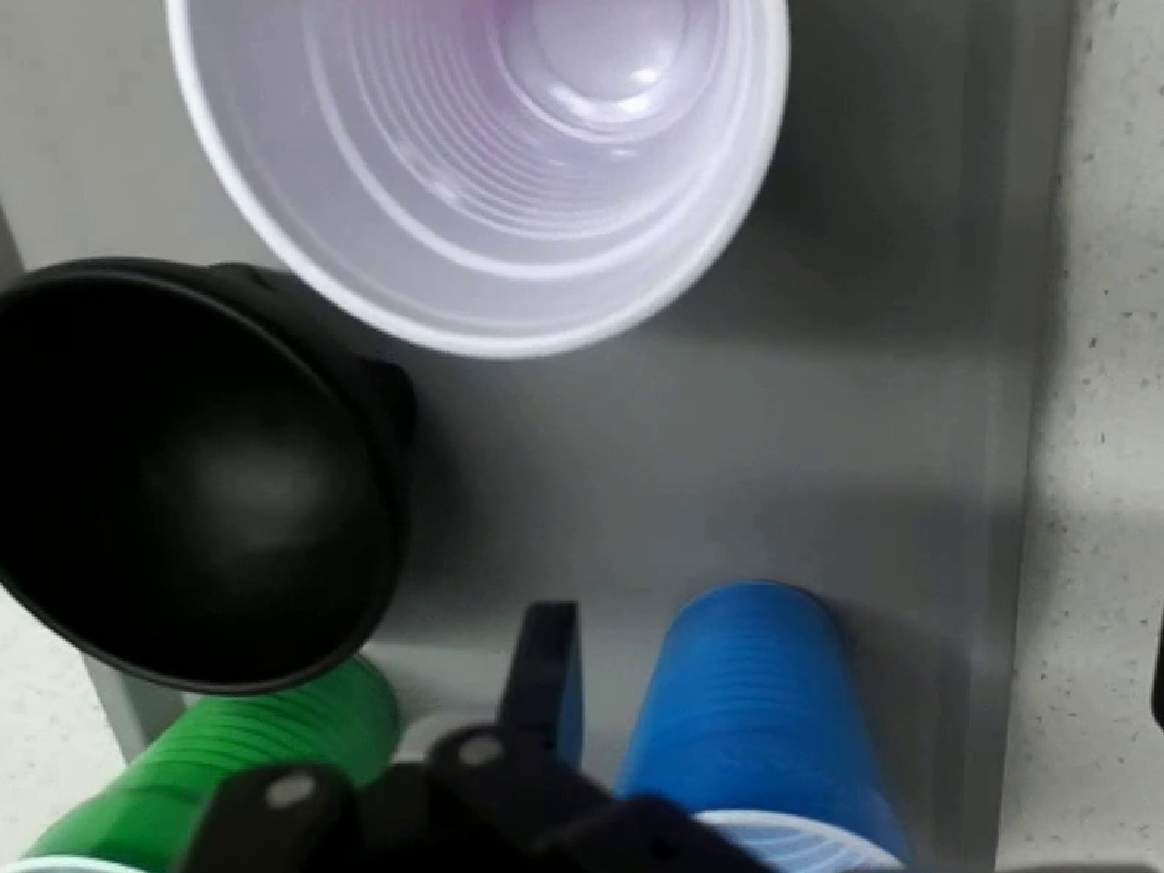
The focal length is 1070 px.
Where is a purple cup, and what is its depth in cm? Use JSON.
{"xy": [484, 168], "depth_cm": 23.1}
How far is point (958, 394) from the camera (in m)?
0.297
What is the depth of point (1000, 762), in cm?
34.2
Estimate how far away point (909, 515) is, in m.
0.317
